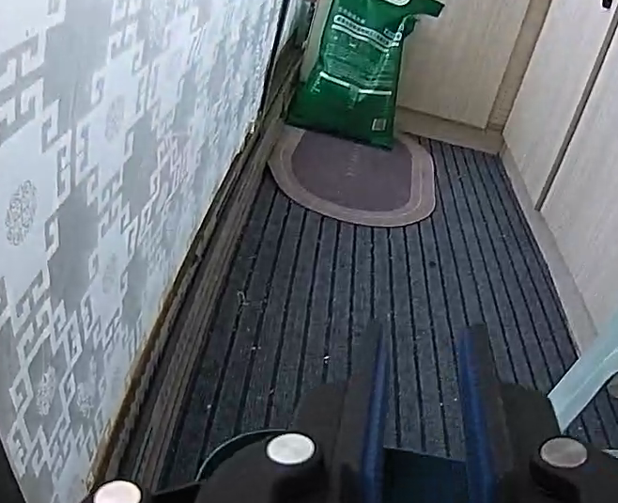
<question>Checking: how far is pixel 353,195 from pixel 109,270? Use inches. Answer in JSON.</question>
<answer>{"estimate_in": 32.6}</answer>
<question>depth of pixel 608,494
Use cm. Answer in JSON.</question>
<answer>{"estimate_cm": 6.6}</answer>
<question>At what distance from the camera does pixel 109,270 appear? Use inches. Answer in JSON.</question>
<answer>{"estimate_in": 15.2}</answer>
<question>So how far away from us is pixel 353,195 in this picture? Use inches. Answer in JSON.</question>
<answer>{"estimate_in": 46.1}</answer>
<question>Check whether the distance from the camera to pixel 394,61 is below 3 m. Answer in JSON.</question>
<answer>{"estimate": true}</answer>
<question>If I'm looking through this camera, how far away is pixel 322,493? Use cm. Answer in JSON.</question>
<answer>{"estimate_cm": 7.9}</answer>
